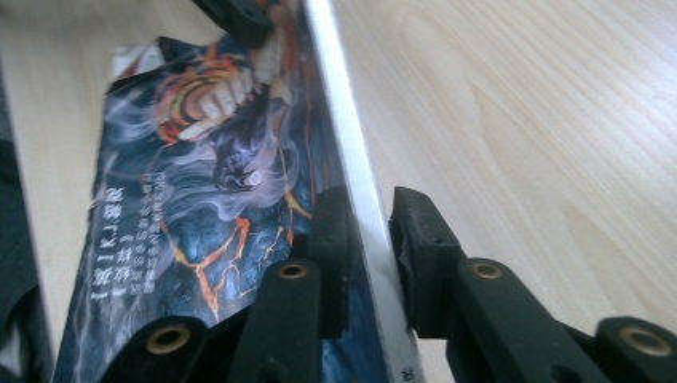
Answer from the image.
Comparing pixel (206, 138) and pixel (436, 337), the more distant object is pixel (206, 138).
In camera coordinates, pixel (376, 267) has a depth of 0.085 meters.
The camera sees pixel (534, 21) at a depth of 0.228 meters.
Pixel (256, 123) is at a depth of 0.203 meters.
